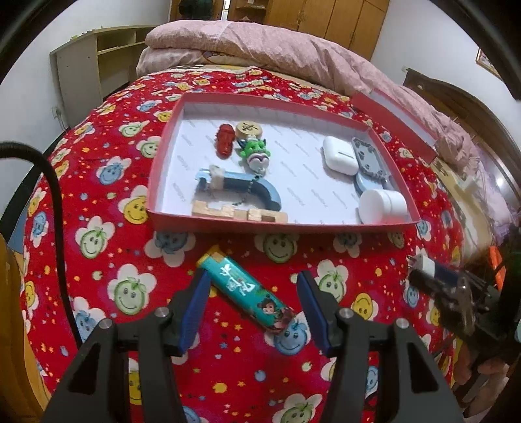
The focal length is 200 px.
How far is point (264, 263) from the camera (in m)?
0.15
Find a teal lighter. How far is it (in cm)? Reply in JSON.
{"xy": [230, 278], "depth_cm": 13.4}
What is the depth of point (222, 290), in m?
0.13
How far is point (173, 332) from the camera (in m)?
0.07
